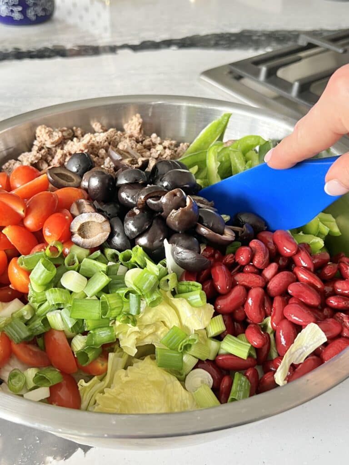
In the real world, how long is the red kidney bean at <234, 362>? 2 cm
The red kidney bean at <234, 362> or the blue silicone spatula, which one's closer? the red kidney bean
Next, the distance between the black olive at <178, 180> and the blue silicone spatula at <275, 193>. 5 cm
